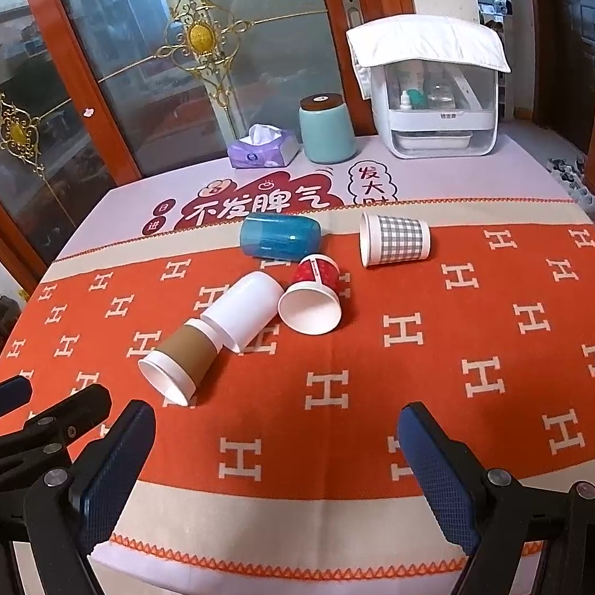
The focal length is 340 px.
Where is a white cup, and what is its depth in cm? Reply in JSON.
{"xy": [244, 310], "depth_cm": 40.6}
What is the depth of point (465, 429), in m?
0.300
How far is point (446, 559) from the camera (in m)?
0.226
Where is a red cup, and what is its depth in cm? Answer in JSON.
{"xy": [309, 308], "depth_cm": 40.6}
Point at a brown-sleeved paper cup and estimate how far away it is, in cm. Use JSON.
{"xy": [176, 368], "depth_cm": 36.3}
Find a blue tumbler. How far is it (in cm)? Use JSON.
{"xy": [281, 237], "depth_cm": 48.1}
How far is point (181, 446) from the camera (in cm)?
36.7
